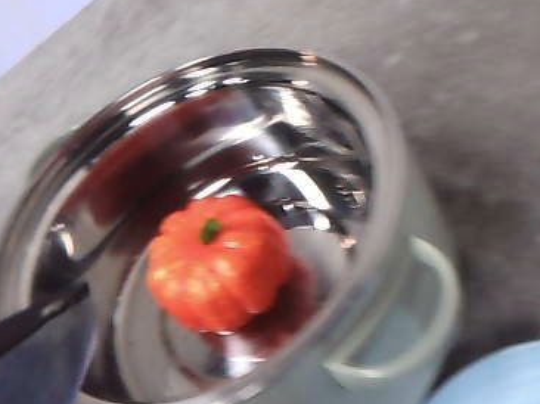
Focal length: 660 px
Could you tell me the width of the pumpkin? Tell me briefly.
7.8 centimetres, roughly.
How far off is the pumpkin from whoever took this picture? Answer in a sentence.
That's 36.6 centimetres.
